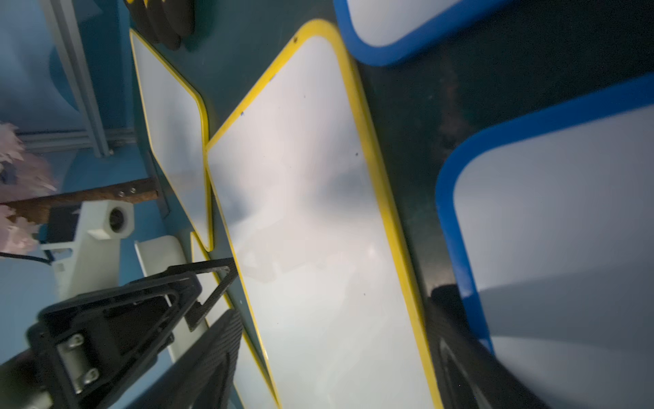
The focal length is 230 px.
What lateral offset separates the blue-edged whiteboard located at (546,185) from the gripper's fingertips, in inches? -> right 2.4
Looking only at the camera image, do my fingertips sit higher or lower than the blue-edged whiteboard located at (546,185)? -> lower
